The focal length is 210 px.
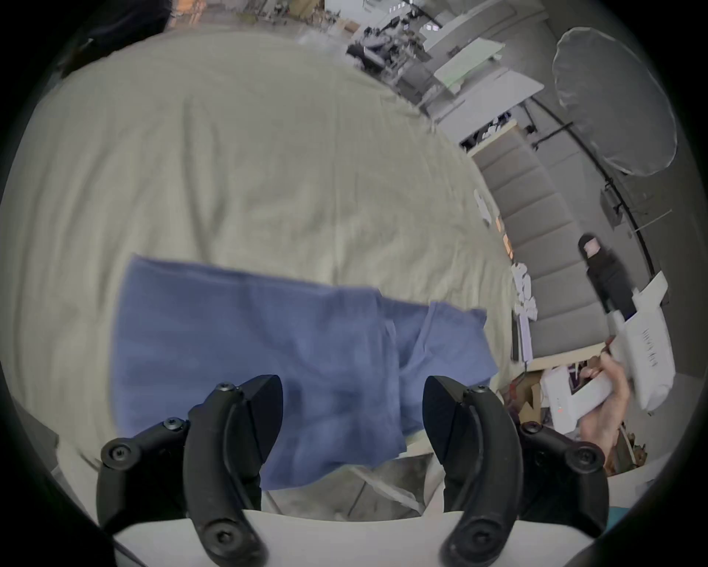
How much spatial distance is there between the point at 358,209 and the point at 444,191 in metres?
0.35

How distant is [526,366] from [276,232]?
32.67 inches

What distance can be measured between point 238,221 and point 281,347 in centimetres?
11.8

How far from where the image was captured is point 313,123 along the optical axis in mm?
269

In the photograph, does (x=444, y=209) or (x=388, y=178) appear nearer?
(x=388, y=178)

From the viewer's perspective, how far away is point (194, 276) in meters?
0.13

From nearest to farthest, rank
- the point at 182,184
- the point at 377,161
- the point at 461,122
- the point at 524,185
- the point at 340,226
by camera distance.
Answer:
the point at 182,184
the point at 340,226
the point at 377,161
the point at 524,185
the point at 461,122

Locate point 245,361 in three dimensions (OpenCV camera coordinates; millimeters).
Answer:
(-80, 57, 136)

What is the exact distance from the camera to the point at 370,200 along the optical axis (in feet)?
0.92

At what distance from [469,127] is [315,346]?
3154 mm

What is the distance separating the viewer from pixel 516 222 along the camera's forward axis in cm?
74.2

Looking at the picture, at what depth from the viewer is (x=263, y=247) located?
17.5 cm

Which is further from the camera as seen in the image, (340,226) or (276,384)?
(340,226)

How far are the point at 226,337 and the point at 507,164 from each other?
1254mm

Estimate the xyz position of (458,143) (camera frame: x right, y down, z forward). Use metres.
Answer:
(1.339, -1.826, 2.096)

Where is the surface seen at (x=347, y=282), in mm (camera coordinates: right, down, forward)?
(-7, -2, 217)

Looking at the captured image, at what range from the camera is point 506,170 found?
774 millimetres

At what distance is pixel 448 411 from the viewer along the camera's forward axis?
0.08 metres

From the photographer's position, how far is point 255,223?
0.18 m

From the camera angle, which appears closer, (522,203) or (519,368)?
(519,368)

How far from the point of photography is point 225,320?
0.14 m

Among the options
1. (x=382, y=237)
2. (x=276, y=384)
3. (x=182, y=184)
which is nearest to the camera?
(x=276, y=384)

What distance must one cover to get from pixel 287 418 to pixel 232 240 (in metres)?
0.15
